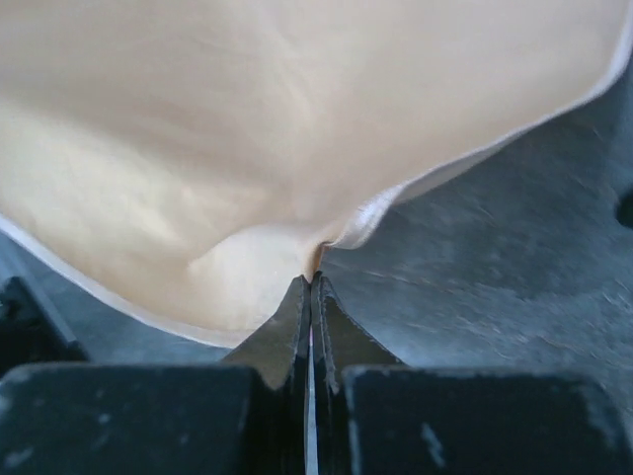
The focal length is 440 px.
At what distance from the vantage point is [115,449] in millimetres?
31

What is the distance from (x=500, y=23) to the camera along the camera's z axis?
0.769 feet

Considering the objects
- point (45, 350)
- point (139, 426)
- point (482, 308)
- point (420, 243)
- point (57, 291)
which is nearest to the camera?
point (139, 426)

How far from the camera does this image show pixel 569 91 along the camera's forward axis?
0.229 meters

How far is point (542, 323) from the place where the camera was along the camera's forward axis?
22.7cm

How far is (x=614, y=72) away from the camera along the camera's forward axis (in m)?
0.229

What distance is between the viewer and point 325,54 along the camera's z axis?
10.53 inches

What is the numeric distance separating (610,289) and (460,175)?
0.099 meters

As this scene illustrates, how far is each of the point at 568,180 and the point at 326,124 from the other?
137 mm

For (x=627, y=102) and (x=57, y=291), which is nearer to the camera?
(x=627, y=102)

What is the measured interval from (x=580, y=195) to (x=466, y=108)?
0.248ft

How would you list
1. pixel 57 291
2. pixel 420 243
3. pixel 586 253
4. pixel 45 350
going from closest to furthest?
pixel 586 253, pixel 420 243, pixel 45 350, pixel 57 291

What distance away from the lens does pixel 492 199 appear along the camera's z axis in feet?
0.826

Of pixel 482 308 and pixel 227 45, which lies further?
pixel 227 45

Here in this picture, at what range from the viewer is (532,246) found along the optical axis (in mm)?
237

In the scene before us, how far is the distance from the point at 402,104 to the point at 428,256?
91 mm

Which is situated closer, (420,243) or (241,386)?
(241,386)

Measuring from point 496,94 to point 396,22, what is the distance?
0.074 meters

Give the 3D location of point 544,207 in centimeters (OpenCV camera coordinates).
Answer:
(12.4, -1.7, 23.7)

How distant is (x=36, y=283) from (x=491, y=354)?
486 millimetres

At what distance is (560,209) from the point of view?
232 millimetres

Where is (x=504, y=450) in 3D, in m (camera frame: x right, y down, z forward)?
(0.013, 0.015, 0.031)

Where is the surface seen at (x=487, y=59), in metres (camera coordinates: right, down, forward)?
(0.093, -0.097, 0.236)
